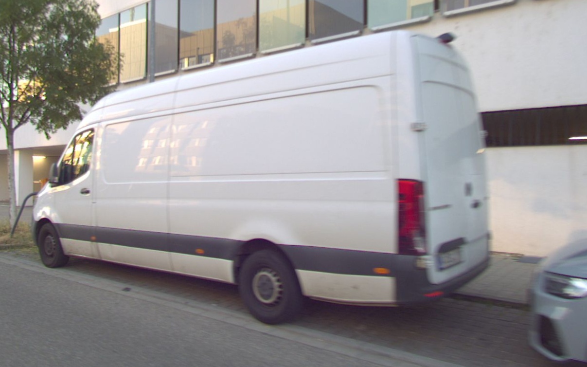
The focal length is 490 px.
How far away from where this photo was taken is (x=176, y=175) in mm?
5327

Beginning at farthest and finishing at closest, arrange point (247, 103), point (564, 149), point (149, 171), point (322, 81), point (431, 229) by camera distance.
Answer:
point (564, 149) → point (149, 171) → point (247, 103) → point (322, 81) → point (431, 229)

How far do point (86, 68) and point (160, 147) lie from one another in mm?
5348

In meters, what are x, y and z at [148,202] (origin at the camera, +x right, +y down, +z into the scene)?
(-1.71, 0.22, 5.60)

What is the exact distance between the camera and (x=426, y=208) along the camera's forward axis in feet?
12.5

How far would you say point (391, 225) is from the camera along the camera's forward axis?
387 cm

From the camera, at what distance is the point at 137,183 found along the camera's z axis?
572 centimetres

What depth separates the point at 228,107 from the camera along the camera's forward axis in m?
4.97

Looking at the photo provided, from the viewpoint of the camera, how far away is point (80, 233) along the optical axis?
6.47 m

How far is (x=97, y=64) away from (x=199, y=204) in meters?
6.02

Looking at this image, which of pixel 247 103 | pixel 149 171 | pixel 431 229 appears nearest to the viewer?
pixel 431 229

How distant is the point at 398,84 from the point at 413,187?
794 millimetres

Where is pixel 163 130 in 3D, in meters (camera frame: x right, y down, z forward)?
(-1.53, -0.60, 5.55)

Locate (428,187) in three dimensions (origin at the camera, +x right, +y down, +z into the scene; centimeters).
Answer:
(101, 3, 381)

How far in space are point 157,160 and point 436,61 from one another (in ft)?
10.5

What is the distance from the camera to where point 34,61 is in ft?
29.0

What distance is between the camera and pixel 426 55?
397 centimetres

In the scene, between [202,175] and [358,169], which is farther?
[202,175]

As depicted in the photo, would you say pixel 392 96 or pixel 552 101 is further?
pixel 552 101

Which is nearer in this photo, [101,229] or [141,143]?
[141,143]

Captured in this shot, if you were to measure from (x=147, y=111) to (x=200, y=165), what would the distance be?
4.05 feet

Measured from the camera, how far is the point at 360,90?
4.08 meters

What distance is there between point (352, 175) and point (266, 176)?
0.91 meters
